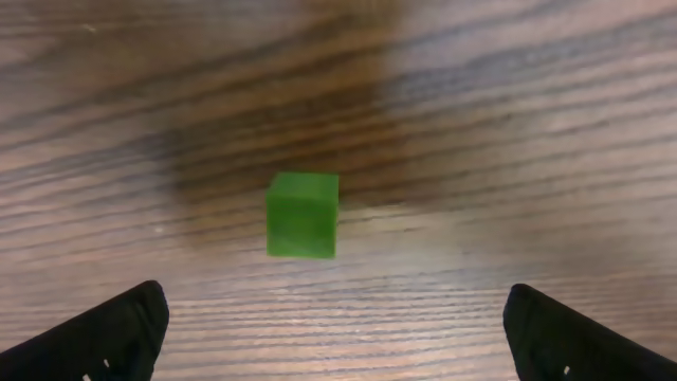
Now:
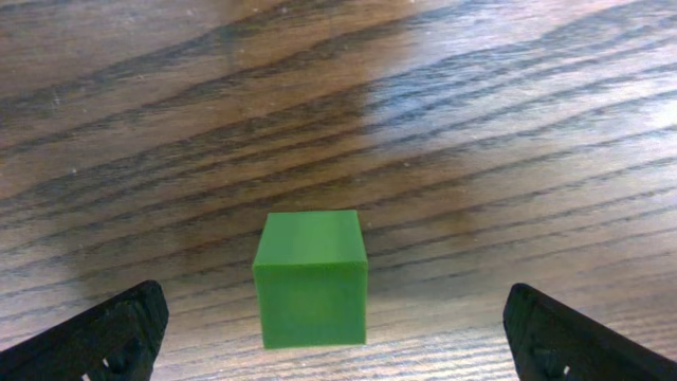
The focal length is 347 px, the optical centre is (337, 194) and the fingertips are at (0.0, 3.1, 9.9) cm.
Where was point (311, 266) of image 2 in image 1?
[302, 199]
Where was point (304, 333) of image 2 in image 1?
[293, 245]
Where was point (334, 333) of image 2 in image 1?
[314, 249]
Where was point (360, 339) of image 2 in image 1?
[330, 255]
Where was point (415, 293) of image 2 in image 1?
[379, 241]
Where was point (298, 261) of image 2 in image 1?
[294, 196]
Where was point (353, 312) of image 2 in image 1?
[326, 235]
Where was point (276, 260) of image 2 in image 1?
[279, 195]
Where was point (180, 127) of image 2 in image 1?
[222, 110]
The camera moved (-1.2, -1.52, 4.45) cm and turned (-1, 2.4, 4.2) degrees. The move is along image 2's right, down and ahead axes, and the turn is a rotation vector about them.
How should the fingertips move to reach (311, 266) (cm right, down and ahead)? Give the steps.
In image 1: (302, 199)
Lens distortion: small
Corrected for the turn = (302, 199) rotated by (1, -2.4, -4.2) degrees = (288, 196)
Parallax in y = 196 − 266 = -70 px
Pixels from centre = 196 − 194 = 2 px
Depth = (focal length × move down − pixels from centre × move ahead) ÷ parallax = (347 × (-1.52) − 2 × 4.45) ÷ (-70) = (-527.44 − 8.9) ÷ (-70) = -536.34 ÷ (-70) = 7.7 cm
Right of the camera = (x − centre x) × depth ÷ focal length = (311 − 337) × 7.7 ÷ 347 = -0.6 cm
Down from the camera = (y − centre y) × depth ÷ focal length = (266 − 194) × 7.7 ÷ 347 = 1.6 cm
Offset = (right, down, depth) − fingertips = (-0.6, 1.6, 7.7) − (0.0, 3.1, 9.9) = (-0.6, -1.5, -2.2) cm
Would the fingertips close on that exact spot? no
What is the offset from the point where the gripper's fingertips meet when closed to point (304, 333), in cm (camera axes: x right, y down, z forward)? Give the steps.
In image 1: (293, 245)
Lens distortion: small
Corrected for the turn = (293, 245) rotated by (1, -2.4, -4.2) degrees = (282, 243)
Parallax in y = 243 − 333 = -90 px
Pixels from centre = 243 − 194 = 49 px
Depth = (focal length × move down − pixels from centre × move ahead) ÷ parallax = (347 × (-1.52) − 49 × 4.45) ÷ (-90) = (-527.44 − 218.05) ÷ (-90) = -745.49 ÷ (-90) = 8.3 cm
Right of the camera = (x − centre x) × depth ÷ focal length = (304 − 337) × 8.3 ÷ 347 = -0.8 cm
Down from the camera = (y − centre y) × depth ÷ focal length = (333 − 194) × 8.3 ÷ 347 = 3.3 cm
Offset = (right, down, depth) − fingertips = (-0.8, 3.3, 8.3) − (0.0, 3.1, 9.9) = (-0.8, 0.2, -1.6) cm
Would the fingertips close on that exact spot? yes
